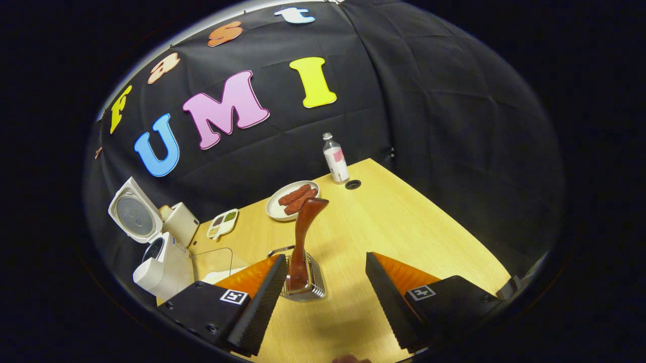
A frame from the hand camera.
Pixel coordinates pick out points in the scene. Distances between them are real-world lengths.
The Euclidean distance from point (385, 241) to point (415, 272) measures 8.7 in.
Along the camera's viewing axis, point (189, 153) is 21.7 in out.
Measured from the camera, point (326, 281) is 9.9 in away.
Between point (283, 174) and point (385, 241), the one lying at greater depth is point (283, 174).
In the real scene, point (445, 110) and point (283, 174) are separated by 32.5 in, point to point.
Straight-line distance, point (189, 153) to point (326, 281): 31.3 in.
Comparing point (382, 296) with point (445, 110), the nearer to the camera is point (382, 296).
Point (415, 272) has a depth from the camera of 3.5 in.
